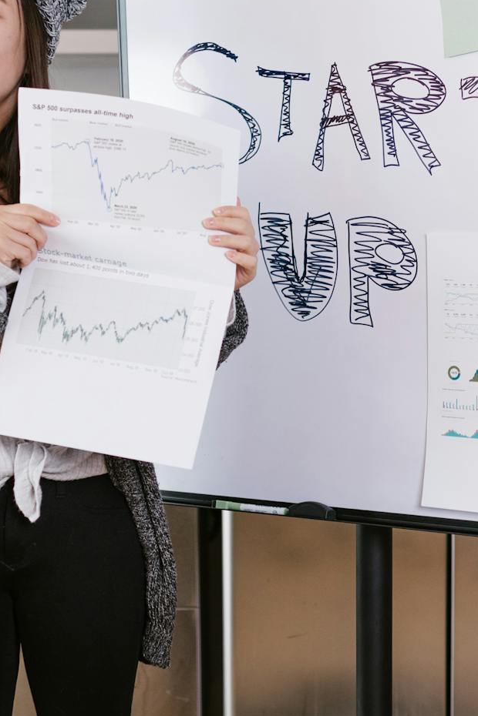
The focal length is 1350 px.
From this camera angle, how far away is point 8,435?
1554 mm

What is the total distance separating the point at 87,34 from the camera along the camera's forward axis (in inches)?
105

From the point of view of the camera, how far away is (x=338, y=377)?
66.5 inches

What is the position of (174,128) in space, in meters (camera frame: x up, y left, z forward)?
(0.26, 0.07, 1.53)

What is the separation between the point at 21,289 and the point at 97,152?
18 cm

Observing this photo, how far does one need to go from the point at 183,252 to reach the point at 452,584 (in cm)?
111

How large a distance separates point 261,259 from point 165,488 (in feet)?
1.14

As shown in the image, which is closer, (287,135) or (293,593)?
(287,135)

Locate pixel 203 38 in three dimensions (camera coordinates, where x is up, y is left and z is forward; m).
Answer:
(0.41, 0.05, 1.74)

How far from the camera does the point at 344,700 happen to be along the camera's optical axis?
2427mm

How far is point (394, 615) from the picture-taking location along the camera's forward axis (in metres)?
2.43

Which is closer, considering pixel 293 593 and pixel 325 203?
pixel 325 203

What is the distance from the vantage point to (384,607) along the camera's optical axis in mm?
1739

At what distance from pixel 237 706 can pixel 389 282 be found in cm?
109

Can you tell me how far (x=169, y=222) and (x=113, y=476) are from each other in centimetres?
32

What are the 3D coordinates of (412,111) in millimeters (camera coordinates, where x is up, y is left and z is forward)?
(292, -206, 1607)

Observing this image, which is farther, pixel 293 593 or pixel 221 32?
pixel 293 593

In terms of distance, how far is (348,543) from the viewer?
2.42 m

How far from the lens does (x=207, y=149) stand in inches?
60.5

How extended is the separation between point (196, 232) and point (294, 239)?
19 cm

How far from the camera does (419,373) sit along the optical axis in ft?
5.34
